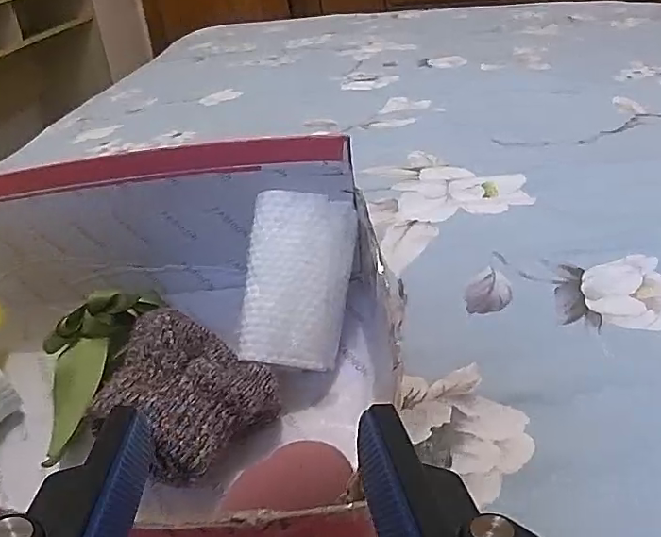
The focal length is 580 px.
> How far off is the point at column 38, row 147 from whoever took this picture?
A: 656 millimeters
B: 465 millimeters
C: 329 millimeters
A: 656 millimeters
> camera to the point at column 131, row 358 distance pls
A: 139 millimeters
B: 231 millimeters
C: 383 millimeters
D: 84 millimeters
B: 231 millimeters
> I'm wondering how far the point at column 38, row 147 is from the point at column 635, row 315.
A: 675 millimeters
B: 1020 millimeters
A: 675 millimeters
> How far apart are the point at column 28, row 376 and the point at column 605, row 337 in real space, point to point?
A: 91 millimeters
B: 163 millimeters
C: 289 millimeters
C: 289 millimeters
> Let me check the distance from the point at column 131, row 358 to the point at column 108, row 159.
A: 299 millimeters
B: 57 millimeters
C: 99 millimeters
D: 172 millimeters
C: 99 millimeters
> What's the camera-distance offset of the point at column 513, row 198 beyond the point at column 635, row 315?
A: 63 millimeters
B: 107 millimeters
B: 107 millimeters
> Give me the depth of the point at column 28, row 376.
A: 764 millimeters
B: 273 millimeters
C: 384 millimeters
D: 542 millimeters
B: 273 millimeters
> What depth does the camera see the point at column 108, row 159 at?
A: 410 millimeters
B: 643 millimeters
C: 262 millimeters
D: 1007 millimeters
C: 262 millimeters
